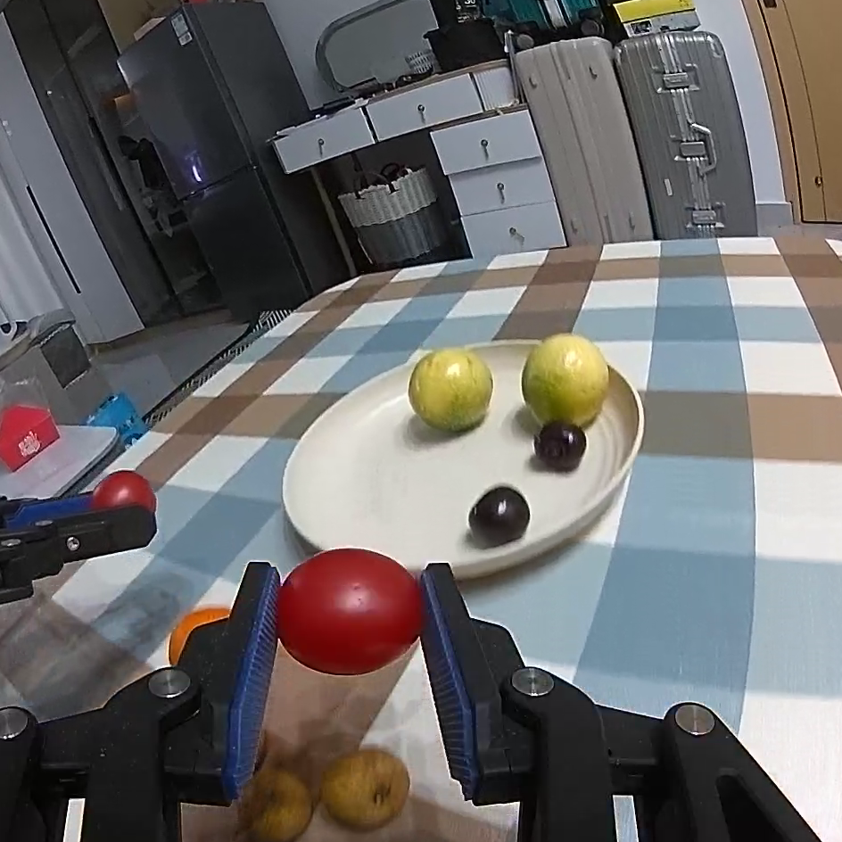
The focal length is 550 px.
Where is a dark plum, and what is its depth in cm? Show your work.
Location: (501, 512)
Edges: (478, 538), (521, 495)
Apparent size = √((521 - 478)² + (538 - 495)²) = 61 px
True size ≈ 2.7 cm
Depth = focal length × true size / apparent size = 550 × 2.7 / 61 = 24.3 cm
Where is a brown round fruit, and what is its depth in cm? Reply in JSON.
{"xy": [363, 786], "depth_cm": 14.5}
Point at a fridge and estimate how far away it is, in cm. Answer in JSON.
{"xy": [214, 85], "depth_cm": 174.8}
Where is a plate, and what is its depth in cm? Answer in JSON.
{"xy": [373, 479], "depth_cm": 31.7}
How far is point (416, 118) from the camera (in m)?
1.56
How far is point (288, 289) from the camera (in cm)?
225.8
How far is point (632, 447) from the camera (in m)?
0.22
